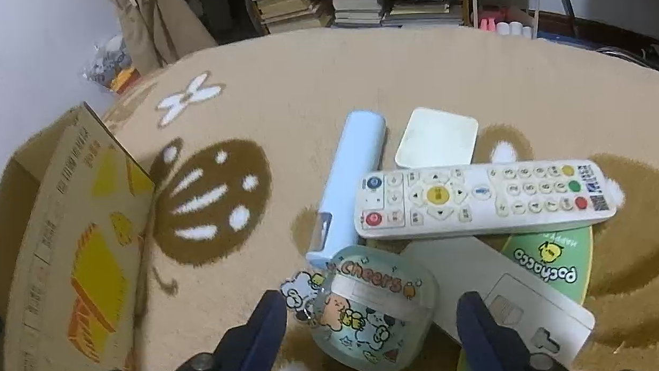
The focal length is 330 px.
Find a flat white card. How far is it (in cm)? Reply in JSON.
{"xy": [501, 301], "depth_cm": 14.1}
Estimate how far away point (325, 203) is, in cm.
18.5
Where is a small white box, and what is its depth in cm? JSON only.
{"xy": [437, 138], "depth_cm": 19.7}
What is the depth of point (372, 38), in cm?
31.6
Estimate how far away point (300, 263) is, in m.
0.19
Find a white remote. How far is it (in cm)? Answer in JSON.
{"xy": [479, 200], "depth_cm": 15.9}
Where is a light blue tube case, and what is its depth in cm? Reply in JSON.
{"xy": [351, 178], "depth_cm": 19.1}
